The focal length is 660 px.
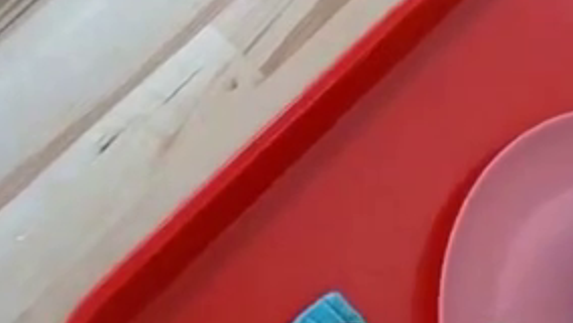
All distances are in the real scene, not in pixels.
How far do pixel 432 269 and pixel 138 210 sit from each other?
0.162 meters

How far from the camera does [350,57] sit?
0.359 meters

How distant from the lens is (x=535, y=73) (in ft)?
1.297

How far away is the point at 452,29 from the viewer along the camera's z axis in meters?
0.394

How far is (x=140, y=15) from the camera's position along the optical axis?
1.238ft

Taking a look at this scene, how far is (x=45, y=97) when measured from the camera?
14.15 inches

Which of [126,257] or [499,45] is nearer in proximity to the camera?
[126,257]

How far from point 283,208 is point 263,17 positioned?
0.111 meters

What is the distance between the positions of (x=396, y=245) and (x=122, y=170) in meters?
0.151

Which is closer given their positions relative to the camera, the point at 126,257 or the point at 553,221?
the point at 126,257

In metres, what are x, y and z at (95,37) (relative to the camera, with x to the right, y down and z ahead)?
(-0.098, -0.064, 0.371)

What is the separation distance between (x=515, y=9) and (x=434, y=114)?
3.53 inches

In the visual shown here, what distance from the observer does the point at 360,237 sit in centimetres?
35.7

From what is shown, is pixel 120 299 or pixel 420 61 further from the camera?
pixel 420 61

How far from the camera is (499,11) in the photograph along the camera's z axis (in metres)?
0.402

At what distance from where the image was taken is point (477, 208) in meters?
0.348

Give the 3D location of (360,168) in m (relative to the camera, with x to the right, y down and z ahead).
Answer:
(0.042, 0.004, 0.367)

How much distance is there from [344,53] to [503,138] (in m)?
0.107

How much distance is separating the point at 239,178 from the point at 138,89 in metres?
0.076

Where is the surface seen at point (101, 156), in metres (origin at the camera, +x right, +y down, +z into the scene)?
(-0.094, -0.001, 0.355)

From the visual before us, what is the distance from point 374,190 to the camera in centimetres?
36.5
